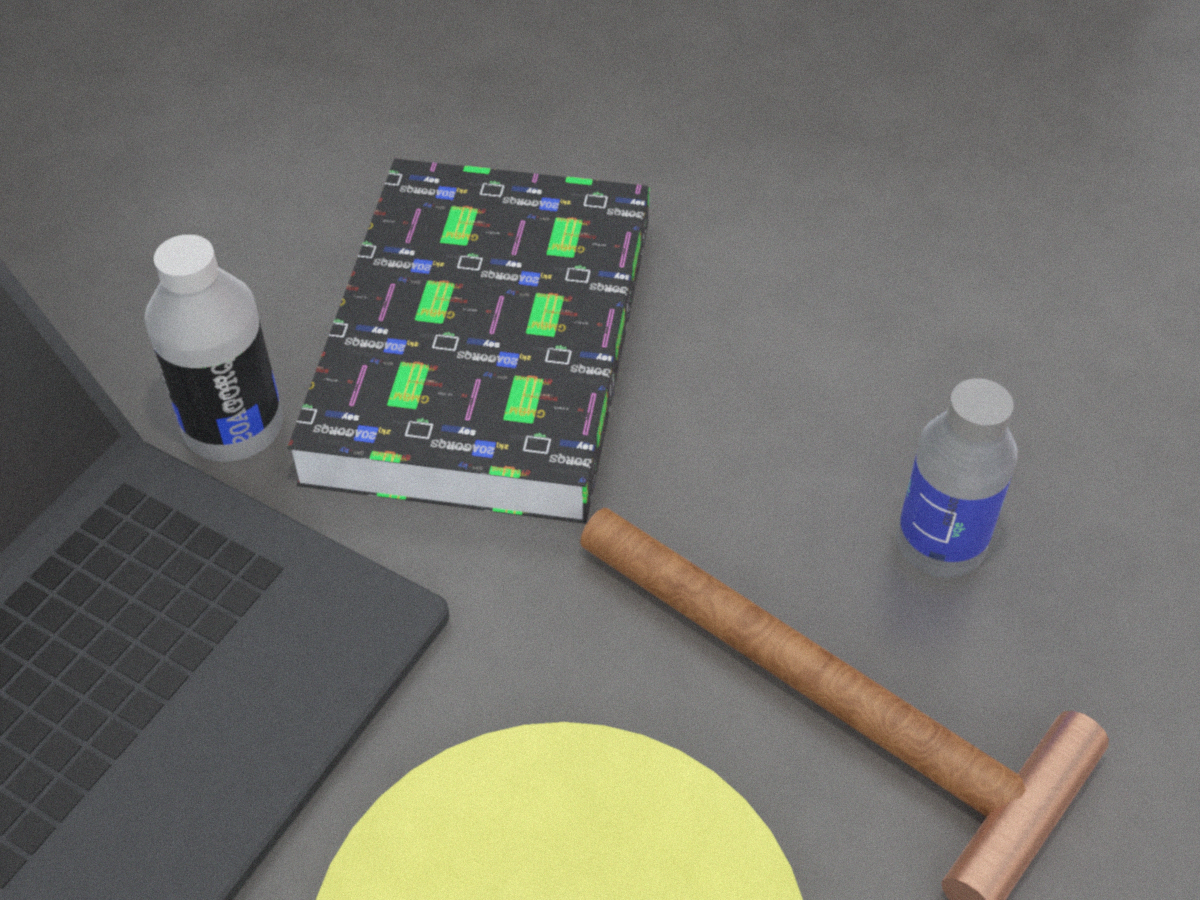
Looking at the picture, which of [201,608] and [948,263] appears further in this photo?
[948,263]

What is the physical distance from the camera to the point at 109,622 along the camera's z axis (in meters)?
0.798

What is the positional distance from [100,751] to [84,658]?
0.180 feet

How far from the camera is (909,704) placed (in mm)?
758

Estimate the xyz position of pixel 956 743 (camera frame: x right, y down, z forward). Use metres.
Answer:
(0.170, 0.140, 0.739)

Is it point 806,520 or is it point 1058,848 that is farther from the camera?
point 806,520

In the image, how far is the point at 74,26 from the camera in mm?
1133

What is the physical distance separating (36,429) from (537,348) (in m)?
0.276

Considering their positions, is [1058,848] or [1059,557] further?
[1059,557]

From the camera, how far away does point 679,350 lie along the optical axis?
36.69 inches

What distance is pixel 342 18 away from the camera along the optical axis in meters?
1.139

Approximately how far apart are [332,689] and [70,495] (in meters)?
0.195

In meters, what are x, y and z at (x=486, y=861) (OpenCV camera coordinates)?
(-0.053, 0.192, 0.724)

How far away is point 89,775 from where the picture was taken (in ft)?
2.436

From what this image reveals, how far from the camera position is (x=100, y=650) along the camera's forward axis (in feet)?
2.579

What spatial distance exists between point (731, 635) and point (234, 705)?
25.1 cm

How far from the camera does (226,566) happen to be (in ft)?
2.685
